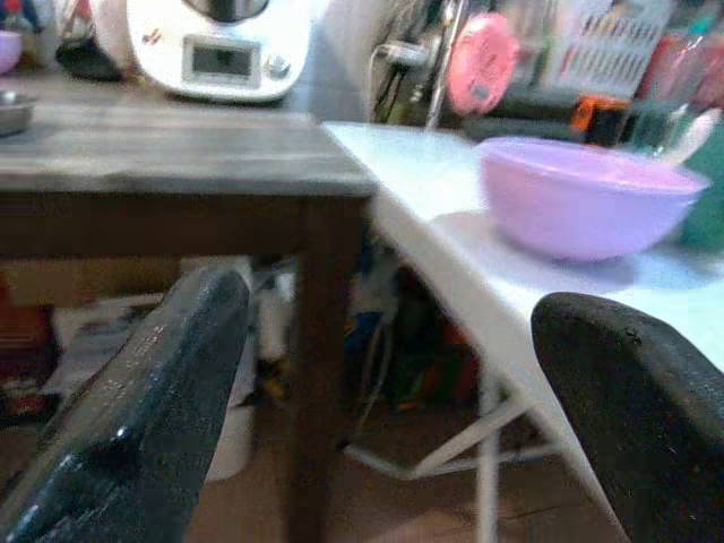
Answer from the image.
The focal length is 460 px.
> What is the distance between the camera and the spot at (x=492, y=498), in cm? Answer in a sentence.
From where the picture was taken, the spot at (x=492, y=498) is about 67.3 centimetres away.
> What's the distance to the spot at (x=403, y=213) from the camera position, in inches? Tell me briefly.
The depth of the spot at (x=403, y=213) is 15.9 inches.
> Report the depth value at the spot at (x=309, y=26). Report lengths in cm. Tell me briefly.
The spot at (x=309, y=26) is at a depth of 79.8 centimetres.
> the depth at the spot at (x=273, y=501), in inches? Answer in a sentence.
The range from the camera to the spot at (x=273, y=501) is 35.8 inches.
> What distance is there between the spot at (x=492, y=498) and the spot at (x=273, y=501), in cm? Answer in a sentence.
The direct distance between the spot at (x=492, y=498) and the spot at (x=273, y=501) works out to 46.1 centimetres.
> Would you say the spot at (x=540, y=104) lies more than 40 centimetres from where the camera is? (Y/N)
Y
